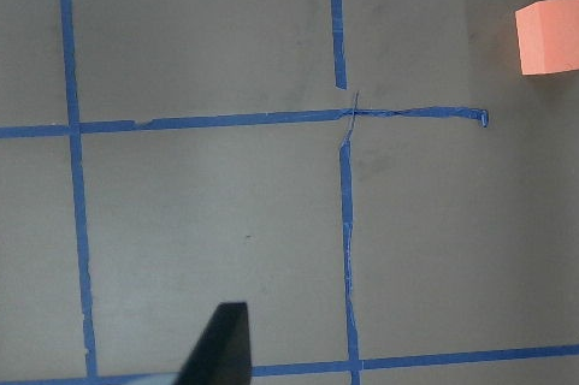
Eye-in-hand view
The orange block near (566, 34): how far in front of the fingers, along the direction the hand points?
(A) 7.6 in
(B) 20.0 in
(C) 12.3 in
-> C
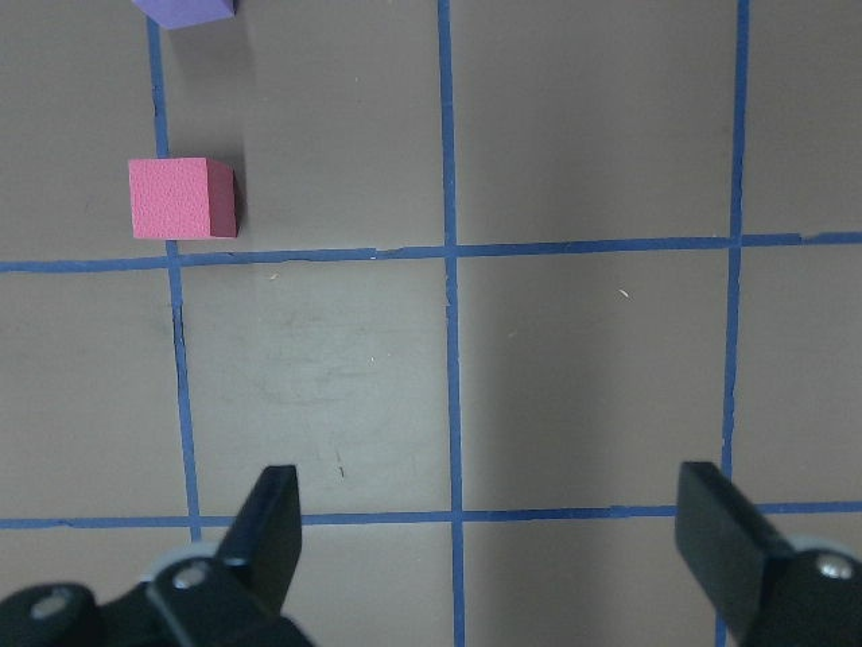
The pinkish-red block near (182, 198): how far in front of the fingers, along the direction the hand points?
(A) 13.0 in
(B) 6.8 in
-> A
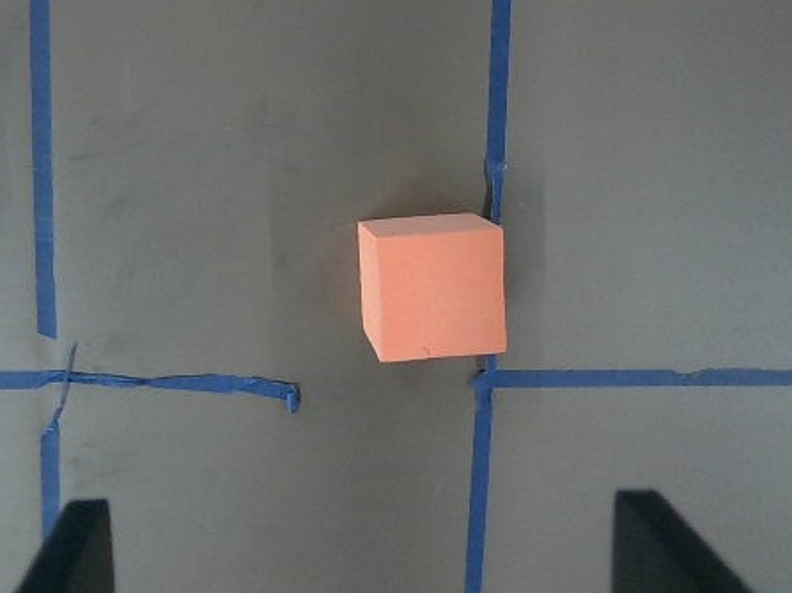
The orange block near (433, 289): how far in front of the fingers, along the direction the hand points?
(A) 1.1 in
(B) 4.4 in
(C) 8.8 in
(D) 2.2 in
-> C
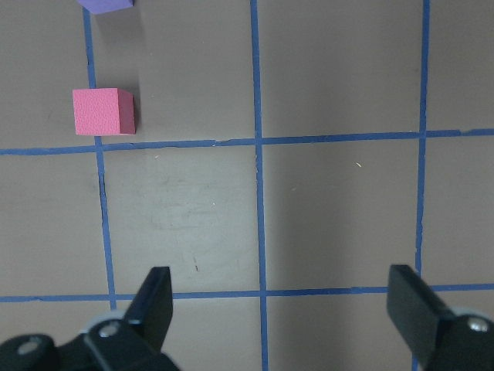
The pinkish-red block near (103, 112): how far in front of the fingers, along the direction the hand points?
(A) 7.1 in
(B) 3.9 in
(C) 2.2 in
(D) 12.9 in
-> D
